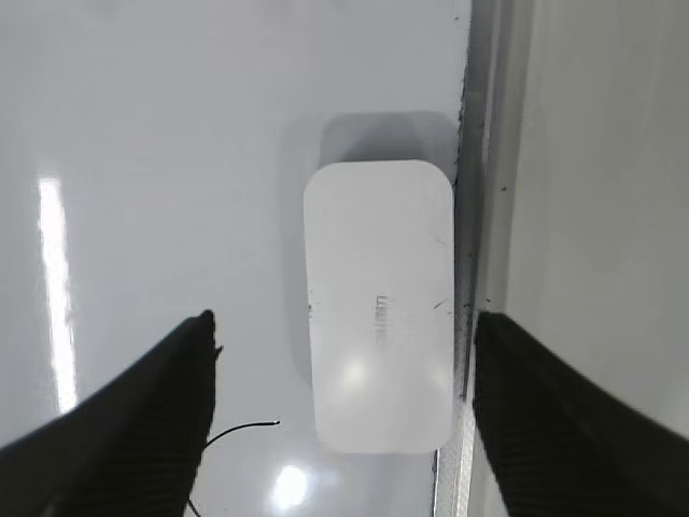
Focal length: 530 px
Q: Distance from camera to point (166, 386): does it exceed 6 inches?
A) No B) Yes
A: A) No
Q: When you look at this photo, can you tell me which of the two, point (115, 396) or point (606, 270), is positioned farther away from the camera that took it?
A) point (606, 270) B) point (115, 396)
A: A) point (606, 270)
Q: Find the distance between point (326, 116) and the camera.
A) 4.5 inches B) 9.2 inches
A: B) 9.2 inches
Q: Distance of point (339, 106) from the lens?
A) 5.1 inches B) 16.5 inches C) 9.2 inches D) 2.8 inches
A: C) 9.2 inches
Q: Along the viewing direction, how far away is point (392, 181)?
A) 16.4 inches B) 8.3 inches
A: B) 8.3 inches
